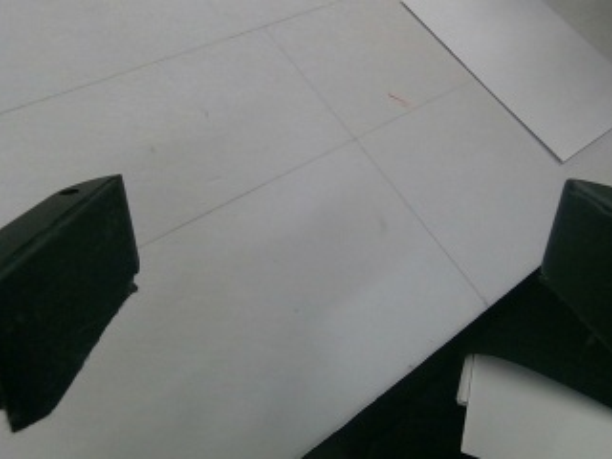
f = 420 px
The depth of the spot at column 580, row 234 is 79 mm.
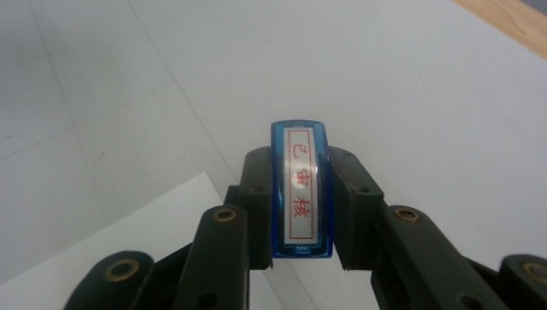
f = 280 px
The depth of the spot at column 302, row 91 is 247 mm.
